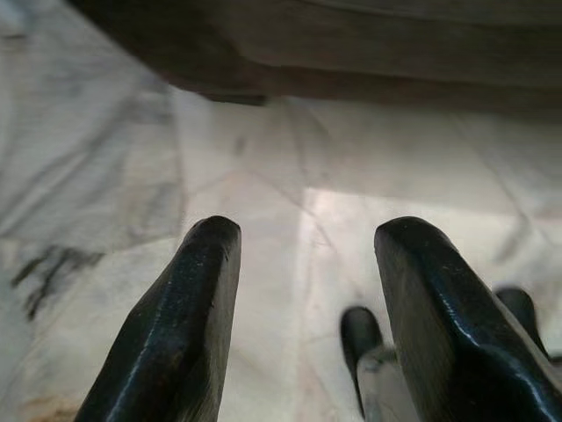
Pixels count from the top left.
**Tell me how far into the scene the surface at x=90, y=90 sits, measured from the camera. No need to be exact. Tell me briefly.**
85 cm, roughly.

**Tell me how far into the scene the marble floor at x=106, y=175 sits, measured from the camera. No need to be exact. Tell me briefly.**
81 cm, roughly.

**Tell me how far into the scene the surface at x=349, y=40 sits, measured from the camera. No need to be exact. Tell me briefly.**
37 cm, roughly.

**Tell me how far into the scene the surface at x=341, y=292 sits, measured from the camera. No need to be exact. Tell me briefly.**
64 cm, roughly.

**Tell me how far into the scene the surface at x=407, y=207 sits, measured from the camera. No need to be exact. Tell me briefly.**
67 cm, roughly.

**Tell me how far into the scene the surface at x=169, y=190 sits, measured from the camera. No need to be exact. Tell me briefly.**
76 cm, roughly.

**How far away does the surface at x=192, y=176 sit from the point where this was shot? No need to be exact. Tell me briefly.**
It's roughly 76 cm from the lens.

